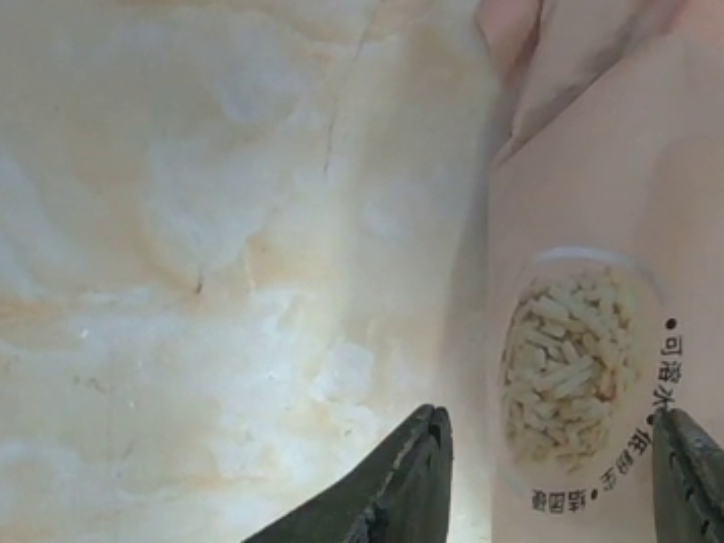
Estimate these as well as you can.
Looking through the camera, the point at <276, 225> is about 200 mm away.
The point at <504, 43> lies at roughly 193 mm from the camera.
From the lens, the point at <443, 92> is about 195 mm away.
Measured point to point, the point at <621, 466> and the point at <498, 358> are 36 mm apart.
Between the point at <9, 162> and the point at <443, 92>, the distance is 86 mm.
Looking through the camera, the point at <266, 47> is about 185 mm away.
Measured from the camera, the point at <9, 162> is 185 mm away.
